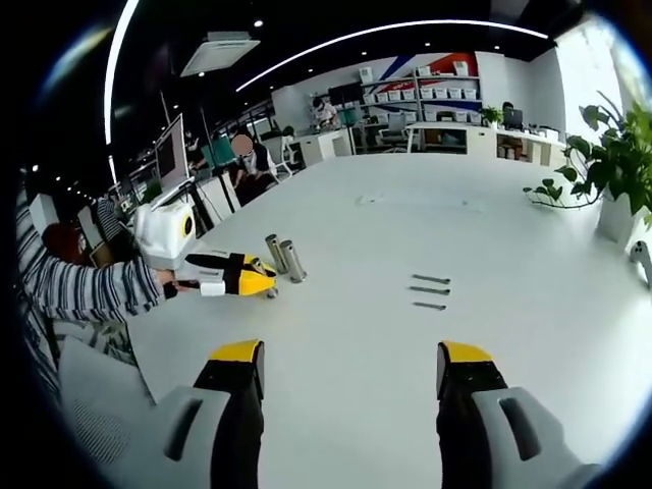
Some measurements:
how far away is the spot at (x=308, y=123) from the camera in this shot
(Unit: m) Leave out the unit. 5.23
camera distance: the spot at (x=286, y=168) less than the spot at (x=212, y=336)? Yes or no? no
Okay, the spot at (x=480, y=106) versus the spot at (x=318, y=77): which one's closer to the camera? spot at (x=480, y=106)
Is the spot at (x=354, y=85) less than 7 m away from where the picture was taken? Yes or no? yes
